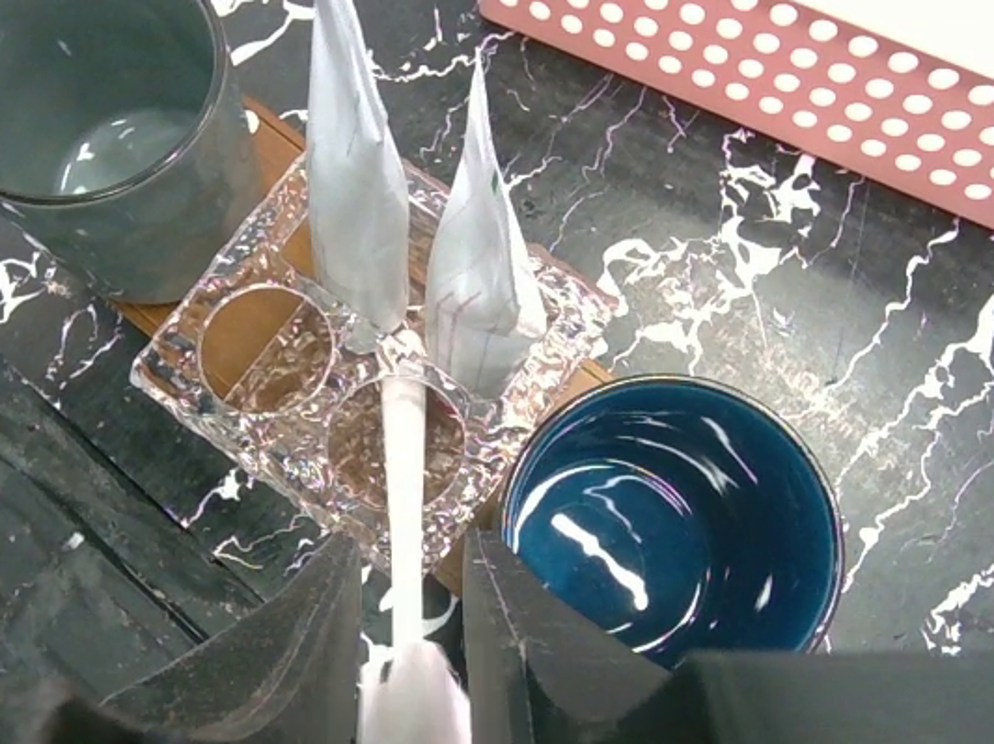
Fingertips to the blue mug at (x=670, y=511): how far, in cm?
Approximately 16.3 centimetres.
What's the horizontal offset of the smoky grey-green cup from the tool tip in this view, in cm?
About 11.7 centimetres left, I think.
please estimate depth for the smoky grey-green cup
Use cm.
It's 28.4 centimetres away.
